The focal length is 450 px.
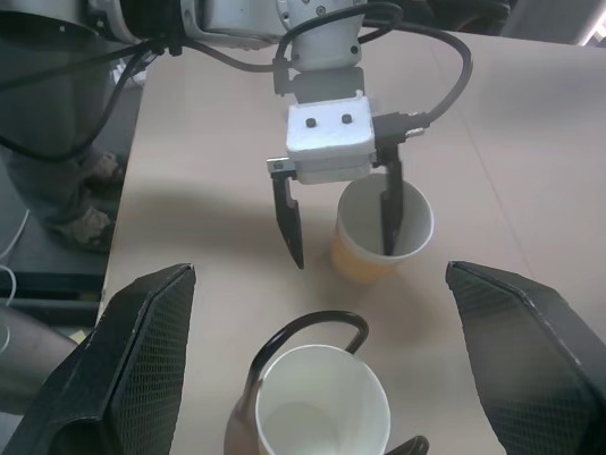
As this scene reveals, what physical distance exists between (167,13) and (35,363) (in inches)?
12.57

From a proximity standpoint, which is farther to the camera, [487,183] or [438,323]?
[487,183]

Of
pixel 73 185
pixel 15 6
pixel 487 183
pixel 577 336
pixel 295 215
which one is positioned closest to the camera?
pixel 577 336

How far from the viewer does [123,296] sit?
7.8 centimetres

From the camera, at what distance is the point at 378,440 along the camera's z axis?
0.787ft

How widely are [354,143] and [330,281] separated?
165mm

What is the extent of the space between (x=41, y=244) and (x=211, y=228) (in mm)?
892

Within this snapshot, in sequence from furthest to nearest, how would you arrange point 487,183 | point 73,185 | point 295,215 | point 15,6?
1. point 73,185
2. point 487,183
3. point 295,215
4. point 15,6

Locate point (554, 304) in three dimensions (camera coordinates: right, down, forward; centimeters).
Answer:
(4.1, 1.3, 7.6)

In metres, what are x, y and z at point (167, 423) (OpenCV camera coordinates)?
(-0.024, 0.035, 0.078)

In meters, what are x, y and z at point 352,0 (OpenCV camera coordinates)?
(0.029, -0.135, 0.270)

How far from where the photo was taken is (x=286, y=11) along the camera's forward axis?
0.275m

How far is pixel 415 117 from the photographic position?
0.291m

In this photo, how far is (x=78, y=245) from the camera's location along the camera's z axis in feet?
3.568

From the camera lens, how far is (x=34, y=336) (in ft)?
1.290

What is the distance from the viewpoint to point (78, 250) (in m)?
1.100

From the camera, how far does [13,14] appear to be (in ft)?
0.828

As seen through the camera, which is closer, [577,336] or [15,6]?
[577,336]

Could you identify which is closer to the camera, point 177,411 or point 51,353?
point 177,411

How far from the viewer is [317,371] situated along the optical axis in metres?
0.280

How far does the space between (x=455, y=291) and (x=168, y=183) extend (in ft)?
1.205

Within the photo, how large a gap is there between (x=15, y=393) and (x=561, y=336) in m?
0.443

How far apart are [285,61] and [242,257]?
0.171 metres
